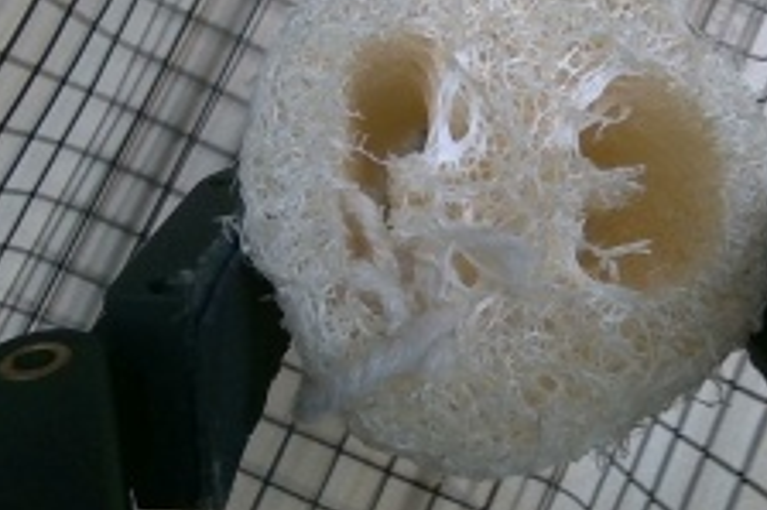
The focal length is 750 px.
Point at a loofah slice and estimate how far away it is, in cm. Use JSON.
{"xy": [505, 203], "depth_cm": 7.8}
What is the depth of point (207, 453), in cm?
7.0
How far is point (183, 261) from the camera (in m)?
0.073
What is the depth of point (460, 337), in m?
0.075
